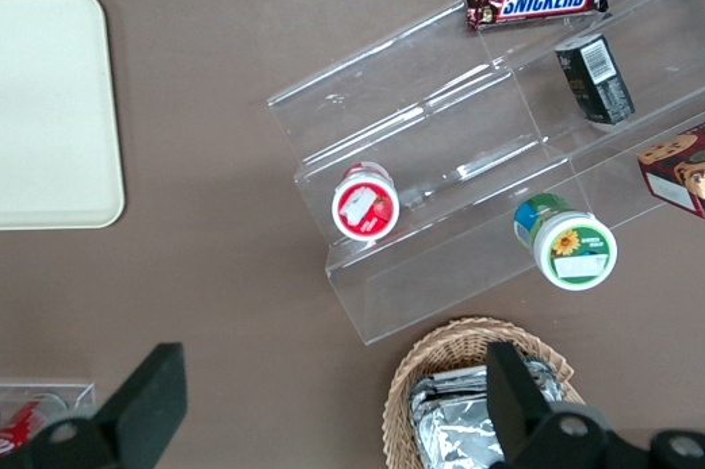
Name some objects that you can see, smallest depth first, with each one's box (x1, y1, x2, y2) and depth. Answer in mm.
white round container: [516, 195, 617, 291], 352 mm
white round container: [332, 161, 401, 242], 407 mm
small black box: [555, 34, 635, 124], 428 mm

